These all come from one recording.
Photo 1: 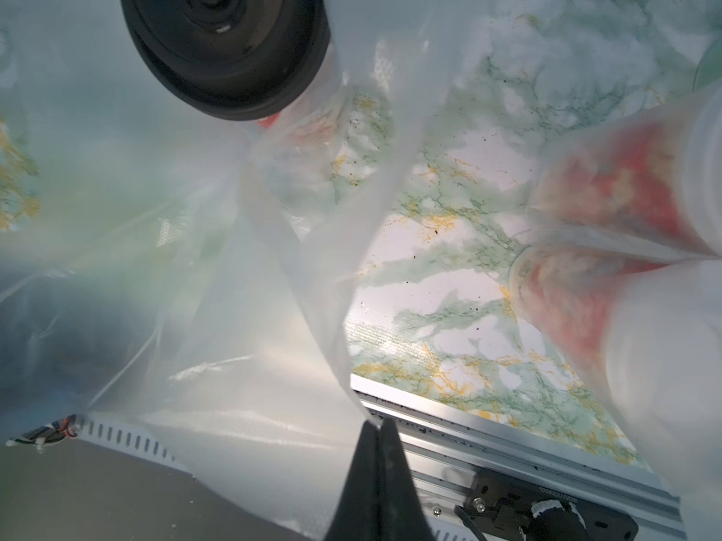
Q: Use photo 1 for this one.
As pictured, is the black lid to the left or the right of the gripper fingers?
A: Left.
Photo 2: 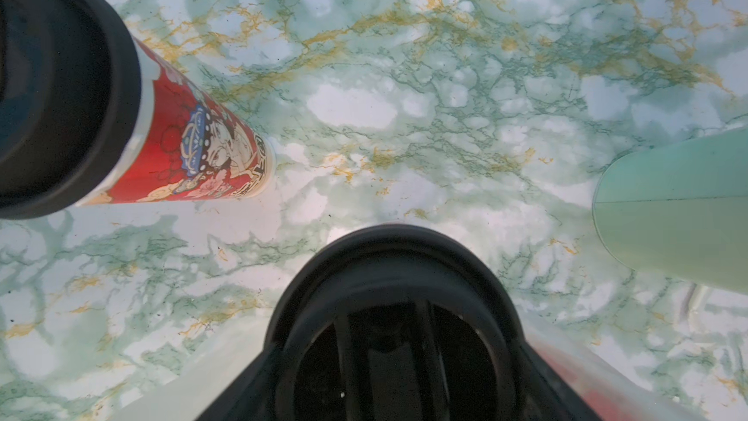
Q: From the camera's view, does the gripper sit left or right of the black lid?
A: Right.
